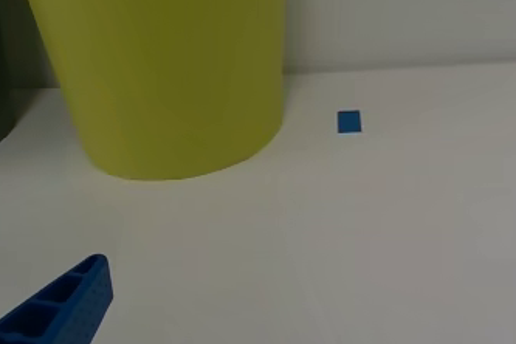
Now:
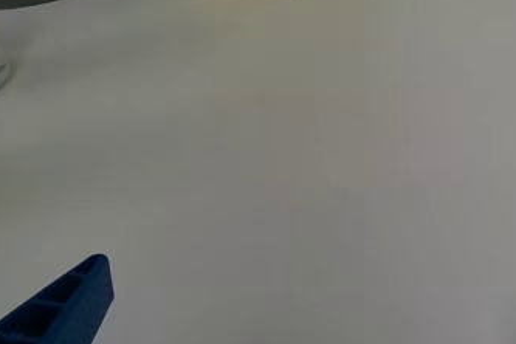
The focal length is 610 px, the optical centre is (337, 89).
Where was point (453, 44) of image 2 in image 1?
[372, 261]
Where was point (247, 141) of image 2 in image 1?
out of view
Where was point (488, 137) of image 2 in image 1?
out of view
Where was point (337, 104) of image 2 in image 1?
out of view
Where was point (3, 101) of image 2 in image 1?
out of view
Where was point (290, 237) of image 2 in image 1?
out of view
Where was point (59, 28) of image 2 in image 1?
out of view
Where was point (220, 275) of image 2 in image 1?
out of view
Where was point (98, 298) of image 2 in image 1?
on the gripper
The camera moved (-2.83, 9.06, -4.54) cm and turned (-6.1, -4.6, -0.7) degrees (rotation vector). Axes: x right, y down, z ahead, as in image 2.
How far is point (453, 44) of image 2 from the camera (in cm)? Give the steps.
In image 1: (372, 261)
Lens distortion: small
Corrected for the turn = (372, 261) rotated by (6.1, 4.6, 0.7) degrees = (418, 194)
Shift in y = 194 - 44 = 150 px
Pixels from centre = 194 - 89 = 105 px
Depth = (focal length × move down - pixels from centre × move ahead) / shift = (610 × 9.06 - 105 × (-4.54)) / 150 = (5526.6 - (-476.7)) / 150 = 6003.3 / 150 = 40.0 cm
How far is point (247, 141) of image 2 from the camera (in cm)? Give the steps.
In image 1: out of view, so can't triangulate
Depth by eye ≈ 31.8 cm
